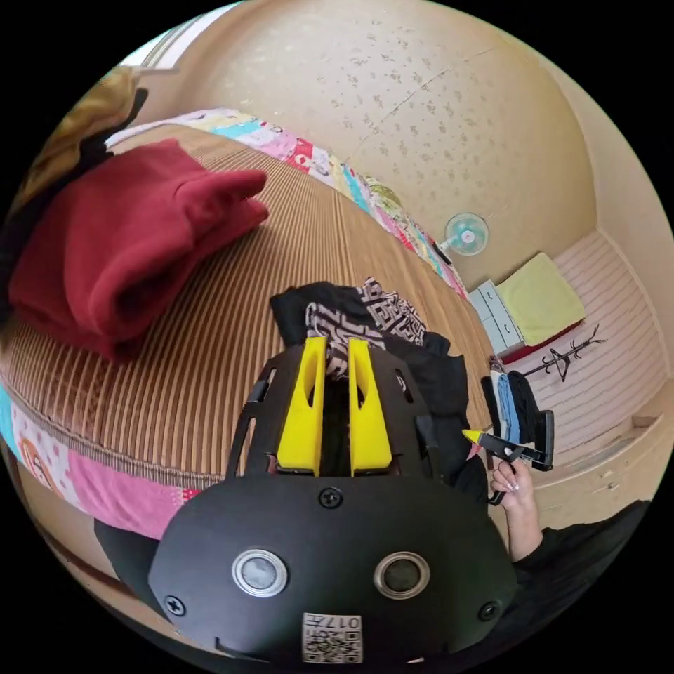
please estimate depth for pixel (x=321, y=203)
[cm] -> 57.2 cm
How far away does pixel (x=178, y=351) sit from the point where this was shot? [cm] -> 17.6 cm
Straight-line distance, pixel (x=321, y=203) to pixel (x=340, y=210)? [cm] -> 9.0 cm
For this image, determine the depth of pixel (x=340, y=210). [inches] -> 24.9 in
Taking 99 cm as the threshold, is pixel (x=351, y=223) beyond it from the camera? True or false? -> False
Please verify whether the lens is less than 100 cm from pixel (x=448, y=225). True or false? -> False
